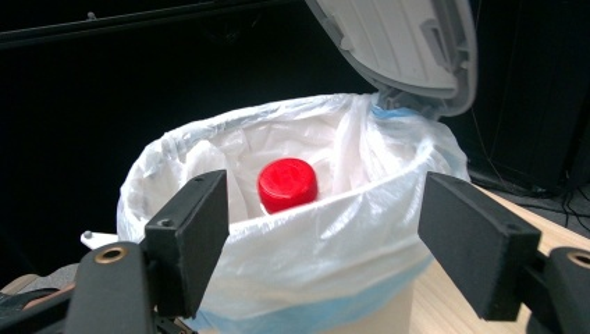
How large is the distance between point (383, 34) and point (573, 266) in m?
0.202

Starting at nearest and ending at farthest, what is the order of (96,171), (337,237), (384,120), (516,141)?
(337,237) → (384,120) → (96,171) → (516,141)

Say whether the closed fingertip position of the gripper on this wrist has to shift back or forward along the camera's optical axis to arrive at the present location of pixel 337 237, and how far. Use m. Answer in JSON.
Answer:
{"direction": "forward", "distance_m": 0.034}

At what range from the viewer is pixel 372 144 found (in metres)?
0.245

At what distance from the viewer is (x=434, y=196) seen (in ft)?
0.308

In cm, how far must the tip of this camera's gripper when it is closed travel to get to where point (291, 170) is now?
5.8

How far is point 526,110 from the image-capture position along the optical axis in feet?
4.294

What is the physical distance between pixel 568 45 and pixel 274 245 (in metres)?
1.498

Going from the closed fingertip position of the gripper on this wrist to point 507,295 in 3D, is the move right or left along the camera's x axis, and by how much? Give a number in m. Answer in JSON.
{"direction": "right", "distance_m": 0.041}

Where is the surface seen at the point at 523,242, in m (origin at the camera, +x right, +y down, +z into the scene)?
(0.050, 0.017, 0.066)

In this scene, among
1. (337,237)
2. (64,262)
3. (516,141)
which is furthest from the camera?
(516,141)

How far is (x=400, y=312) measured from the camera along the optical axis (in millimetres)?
237

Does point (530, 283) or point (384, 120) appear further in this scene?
point (384, 120)

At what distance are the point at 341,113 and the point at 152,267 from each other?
25.3 centimetres

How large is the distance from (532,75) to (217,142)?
4.808ft

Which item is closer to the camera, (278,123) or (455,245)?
(455,245)

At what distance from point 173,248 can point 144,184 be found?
6.38 inches

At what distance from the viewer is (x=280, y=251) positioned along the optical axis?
142 mm

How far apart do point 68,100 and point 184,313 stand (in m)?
1.022

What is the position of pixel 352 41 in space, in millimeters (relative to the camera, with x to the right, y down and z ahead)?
(52, -111, 267)

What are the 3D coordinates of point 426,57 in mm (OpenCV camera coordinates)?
(81, -67, 185)

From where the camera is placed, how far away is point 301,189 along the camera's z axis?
0.160 metres

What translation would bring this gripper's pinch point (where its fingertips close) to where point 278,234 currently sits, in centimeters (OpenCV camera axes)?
(-1.6, 2.5, 2.9)

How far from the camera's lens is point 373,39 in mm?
240

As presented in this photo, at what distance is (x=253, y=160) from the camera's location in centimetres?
29.7

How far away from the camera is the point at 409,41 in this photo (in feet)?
0.648

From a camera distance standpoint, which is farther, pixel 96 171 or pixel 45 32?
pixel 96 171
